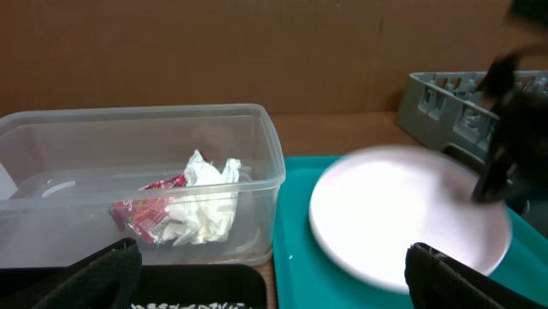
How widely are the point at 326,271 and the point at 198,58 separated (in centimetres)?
44.5

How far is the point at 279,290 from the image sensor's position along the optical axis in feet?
0.800

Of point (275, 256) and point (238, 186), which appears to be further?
point (275, 256)

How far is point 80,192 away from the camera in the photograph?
0.360m

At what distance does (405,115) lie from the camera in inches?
22.31

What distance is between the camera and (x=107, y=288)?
78 millimetres

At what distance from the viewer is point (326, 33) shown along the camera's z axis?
54.3 centimetres

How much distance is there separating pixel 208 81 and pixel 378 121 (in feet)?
1.212

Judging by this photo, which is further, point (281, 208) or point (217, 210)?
point (281, 208)

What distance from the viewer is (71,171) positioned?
37.7cm

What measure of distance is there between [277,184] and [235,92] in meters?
0.387

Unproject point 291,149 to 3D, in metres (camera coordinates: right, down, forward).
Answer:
(0.029, -0.010, 0.485)

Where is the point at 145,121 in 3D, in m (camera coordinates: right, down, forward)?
(-0.170, -0.044, 0.362)

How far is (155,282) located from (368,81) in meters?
0.554

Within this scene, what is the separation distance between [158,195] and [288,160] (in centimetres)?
23.6

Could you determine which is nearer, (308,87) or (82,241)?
(82,241)

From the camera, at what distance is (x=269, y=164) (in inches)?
11.22

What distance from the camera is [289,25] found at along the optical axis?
526mm

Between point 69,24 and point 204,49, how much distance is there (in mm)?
229

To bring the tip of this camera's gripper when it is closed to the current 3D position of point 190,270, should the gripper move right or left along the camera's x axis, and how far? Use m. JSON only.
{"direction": "left", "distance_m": 0.068}

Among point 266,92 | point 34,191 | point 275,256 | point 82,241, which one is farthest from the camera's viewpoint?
point 266,92

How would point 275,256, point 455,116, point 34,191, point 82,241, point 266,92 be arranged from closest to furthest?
point 82,241 → point 275,256 → point 34,191 → point 455,116 → point 266,92

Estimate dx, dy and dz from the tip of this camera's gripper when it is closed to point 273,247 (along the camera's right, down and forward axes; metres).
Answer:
(0.000, 0.060, 0.187)

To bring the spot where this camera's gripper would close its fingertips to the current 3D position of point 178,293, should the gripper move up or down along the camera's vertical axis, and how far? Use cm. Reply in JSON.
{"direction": "down", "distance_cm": 8.3}

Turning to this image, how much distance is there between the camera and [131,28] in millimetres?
494

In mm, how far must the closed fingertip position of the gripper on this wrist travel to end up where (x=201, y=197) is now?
147

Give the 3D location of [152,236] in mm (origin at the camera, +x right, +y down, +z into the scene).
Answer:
(-107, 71, 243)
